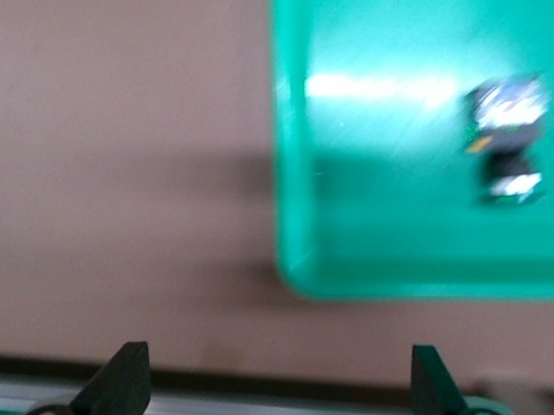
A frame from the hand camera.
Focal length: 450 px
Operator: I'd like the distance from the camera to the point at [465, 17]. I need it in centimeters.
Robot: 27.2 cm
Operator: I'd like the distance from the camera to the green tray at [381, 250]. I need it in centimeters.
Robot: 30.7 cm
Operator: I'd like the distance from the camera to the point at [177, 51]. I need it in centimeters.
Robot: 30.3 cm
